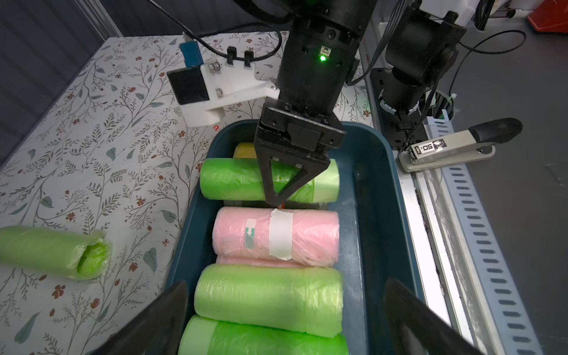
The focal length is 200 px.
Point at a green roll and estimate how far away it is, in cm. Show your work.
Location: (74, 255)
Endpoints: (53, 274), (56, 230)
Apparent span = √((56 - 53)² + (274 - 230)²) = 44 px
Physical span ≈ 5.5 cm
Depth = focal length · physical span / apparent span = 200 · 5.5 / 44 = 25.0 cm
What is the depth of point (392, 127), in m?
0.356
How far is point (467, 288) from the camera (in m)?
0.247
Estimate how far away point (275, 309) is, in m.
0.172
